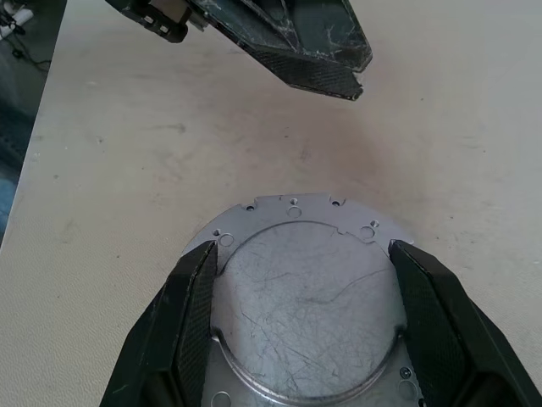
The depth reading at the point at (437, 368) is 7.2 centimeters.
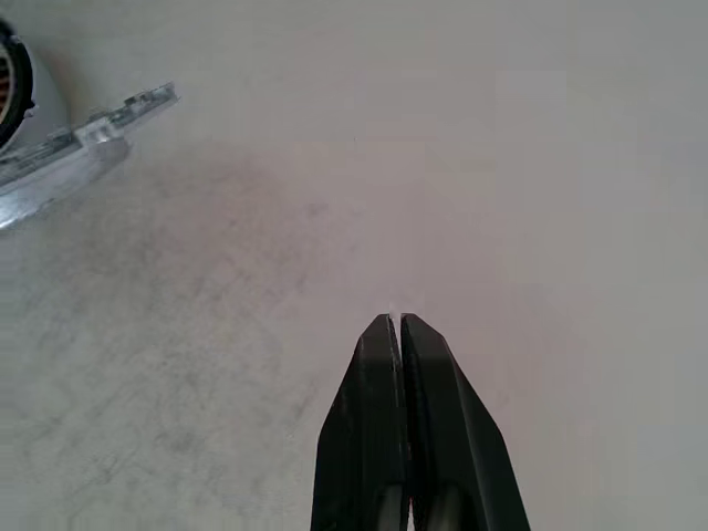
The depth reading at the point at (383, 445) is 6.6 centimeters.
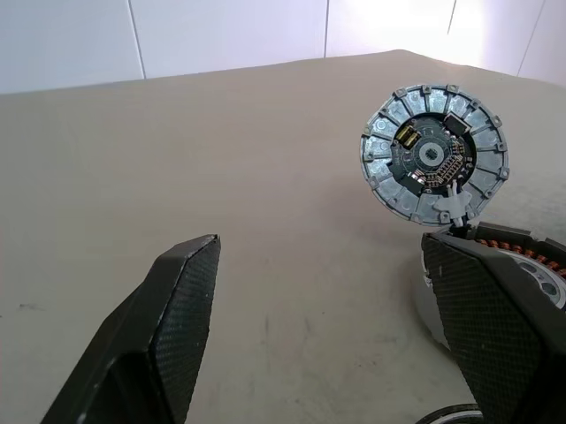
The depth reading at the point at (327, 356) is 16.9 centimeters.
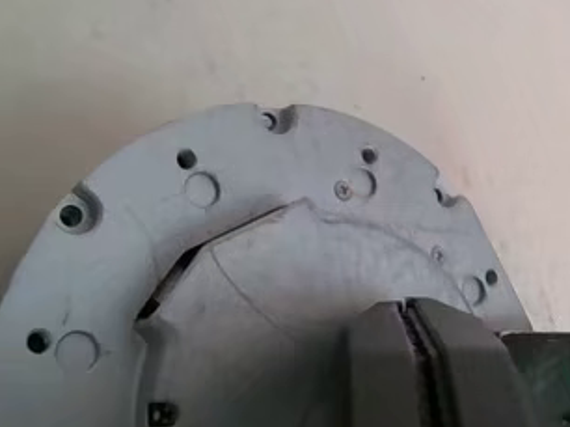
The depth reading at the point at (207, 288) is 10.0 centimeters.
